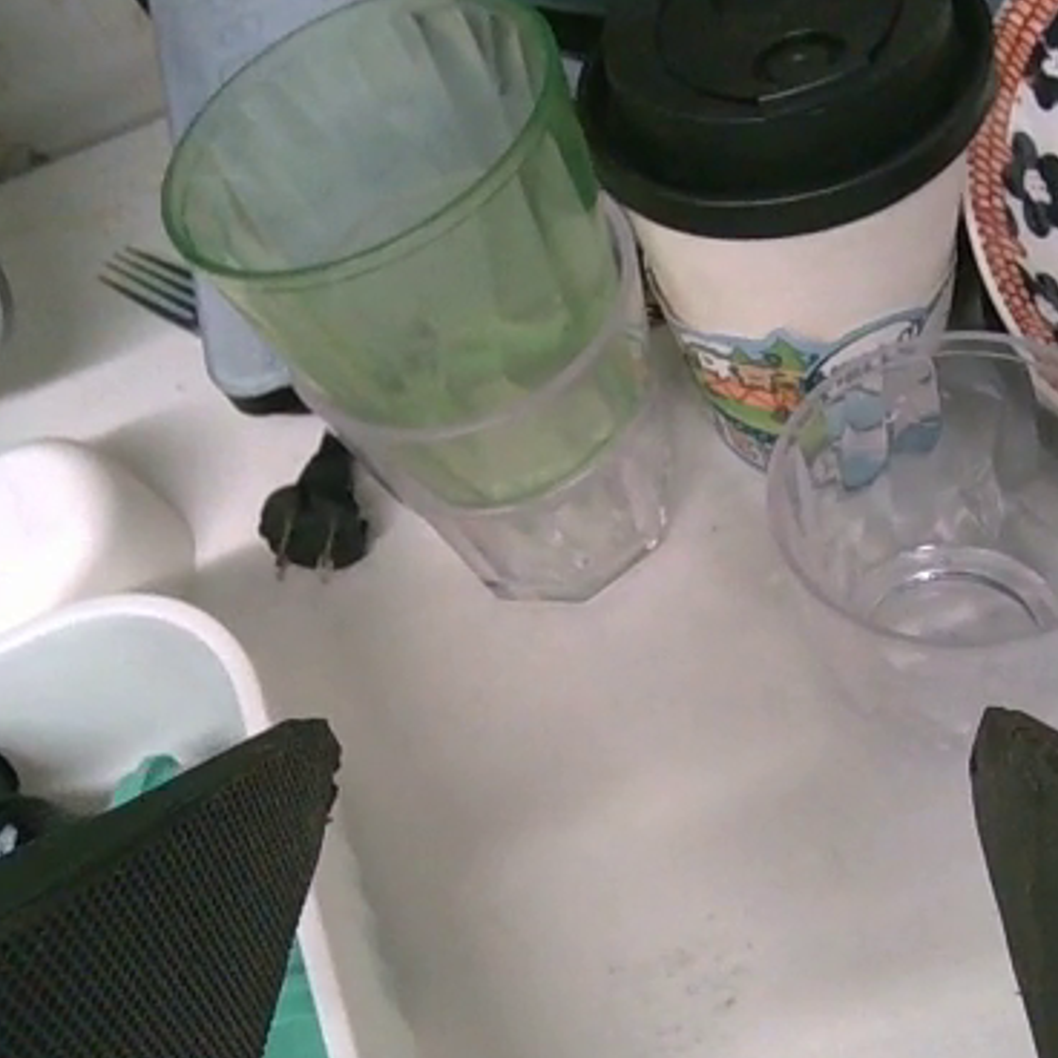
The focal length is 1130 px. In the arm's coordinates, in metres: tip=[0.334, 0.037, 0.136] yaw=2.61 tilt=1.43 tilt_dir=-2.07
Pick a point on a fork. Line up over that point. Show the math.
Fork: pixel (136, 274)
Spot straight below the gripper: (761, 981)
Error right in the image: about -0.214 m
Error up in the image: about 0.259 m
Image right, in the arm's axes = (cos(yaw), sin(yaw)) = (cos(2.61), sin(2.61)) = (-0.862, 0.507)
Image up, in the arm's axes = (-sin(yaw), cos(yaw)) = (-0.507, -0.862)
Move = error right * image right + error up * image up = -0.214 * (-0.862, 0.507) + 0.259 * (-0.507, -0.862) = (0.053, -0.332) m
Target = tip + move = (0.334, 0.037) + (0.053, -0.332) = (0.387, -0.295) m
Distance to move = sqrt(0.053^2 + (-0.332)^2) = 0.336 m
Lined up to begin with (within 0.02 m)? 0.336 >= 0.02, so no
